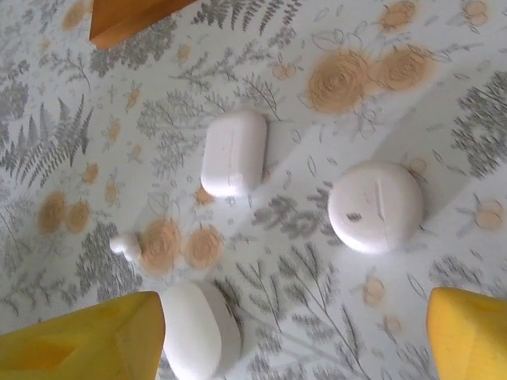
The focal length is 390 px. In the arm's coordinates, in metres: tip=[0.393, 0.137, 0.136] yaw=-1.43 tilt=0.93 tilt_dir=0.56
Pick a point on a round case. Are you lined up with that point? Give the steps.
Round case: pixel (375, 206)
Where the gripper would land, going straight down: (410, 311)
Offset right in the image ≈ -0.006 m
Offset up in the image ≈ 0.049 m
Image right, in the arm's axes = (cos(yaw), sin(yaw)) = (cos(-1.43), sin(-1.43)) = (0.140, -0.990)
Image up, in the arm's axes = (-sin(yaw), cos(yaw)) = (0.990, 0.140)
Move = offset right × image right + offset up × image up = -0.006 × (0.140, -0.990) + 0.049 × (0.990, 0.140) = (0.048, 0.013) m
New position = tip + move = (0.393, 0.137) + (0.048, 0.013) = (0.441, 0.150) m
Distance to move = √(0.048² + 0.013²) = 0.050 m
Lined up (within 0.02 m)? 0.050 ≥ 0.02, so no
